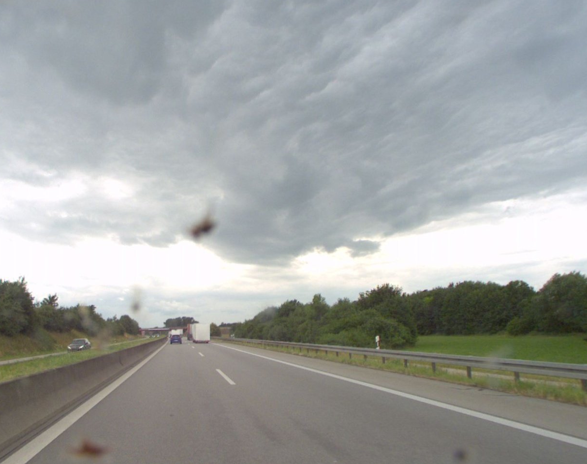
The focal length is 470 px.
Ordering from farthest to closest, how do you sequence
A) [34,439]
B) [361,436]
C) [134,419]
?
[134,419] > [361,436] > [34,439]

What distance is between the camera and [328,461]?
534 cm

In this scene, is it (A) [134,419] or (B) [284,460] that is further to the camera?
(A) [134,419]

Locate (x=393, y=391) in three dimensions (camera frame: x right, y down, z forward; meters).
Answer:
(2.36, 3.87, 11.98)

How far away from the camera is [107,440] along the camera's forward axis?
5.75 metres

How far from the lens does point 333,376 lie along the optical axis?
15857 millimetres

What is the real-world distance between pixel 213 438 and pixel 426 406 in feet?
16.6

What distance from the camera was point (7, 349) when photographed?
1758 inches

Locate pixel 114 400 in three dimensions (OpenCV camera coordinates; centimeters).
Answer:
(-398, 365, 951)

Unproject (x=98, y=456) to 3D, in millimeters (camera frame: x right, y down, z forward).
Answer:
(-2355, 2663, 5017)

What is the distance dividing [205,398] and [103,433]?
405 cm

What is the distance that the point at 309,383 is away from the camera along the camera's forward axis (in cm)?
1352

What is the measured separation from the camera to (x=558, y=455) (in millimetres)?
6038

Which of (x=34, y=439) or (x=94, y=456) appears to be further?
(x=34, y=439)

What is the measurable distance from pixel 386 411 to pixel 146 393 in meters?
5.59

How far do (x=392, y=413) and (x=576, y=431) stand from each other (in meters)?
2.50

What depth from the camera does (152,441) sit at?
5.78 m

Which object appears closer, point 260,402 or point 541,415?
point 541,415

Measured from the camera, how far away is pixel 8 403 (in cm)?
584

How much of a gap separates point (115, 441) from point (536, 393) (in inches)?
382

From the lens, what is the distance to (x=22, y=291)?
5927 centimetres

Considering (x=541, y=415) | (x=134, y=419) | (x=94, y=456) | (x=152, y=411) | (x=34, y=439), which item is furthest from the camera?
(x=541, y=415)

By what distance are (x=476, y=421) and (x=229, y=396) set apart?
4.96 m
